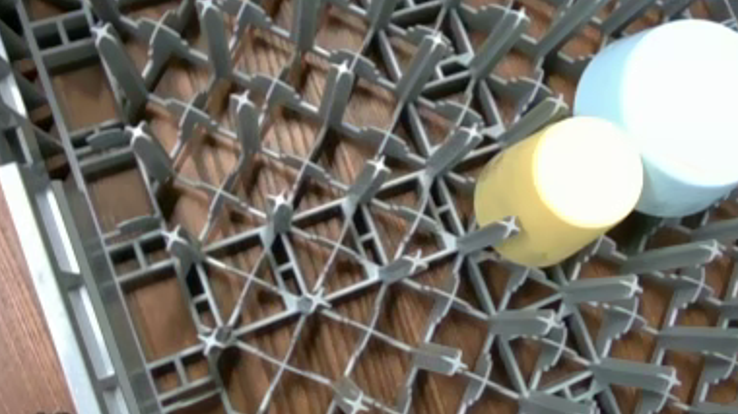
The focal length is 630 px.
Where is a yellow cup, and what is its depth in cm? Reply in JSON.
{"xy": [564, 181], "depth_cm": 30.9}
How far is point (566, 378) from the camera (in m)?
0.398
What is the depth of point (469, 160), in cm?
41.0
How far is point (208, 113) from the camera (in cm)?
39.1
